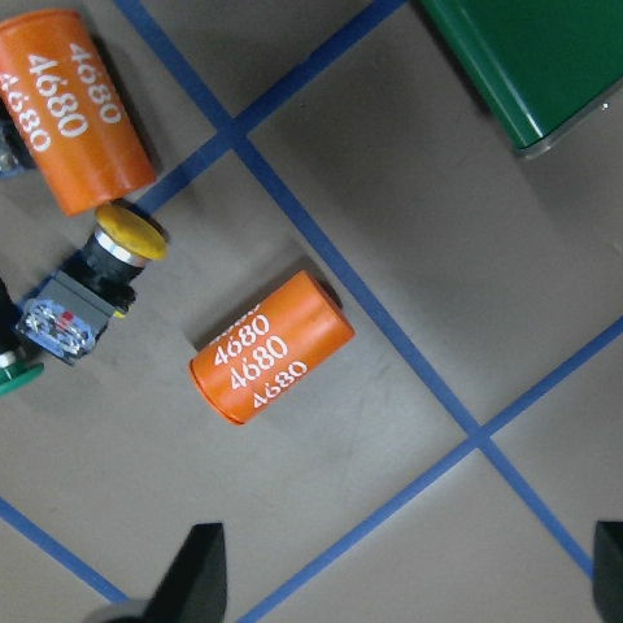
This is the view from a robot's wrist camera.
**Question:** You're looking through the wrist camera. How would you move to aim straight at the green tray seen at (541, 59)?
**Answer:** 2.5 inches to the right and 6.2 inches up to line up with the green tray.

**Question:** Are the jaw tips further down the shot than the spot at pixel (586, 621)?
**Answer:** No.

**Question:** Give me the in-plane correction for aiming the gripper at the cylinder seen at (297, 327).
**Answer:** Adjust 1.8 inches to the left and 1.4 inches up.

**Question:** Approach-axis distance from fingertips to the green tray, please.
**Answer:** About 4.6 inches, forward only.

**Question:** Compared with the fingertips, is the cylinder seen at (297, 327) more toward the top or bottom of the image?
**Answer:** The cylinder seen at (297, 327) is nearer the top of the image than the fingertips.

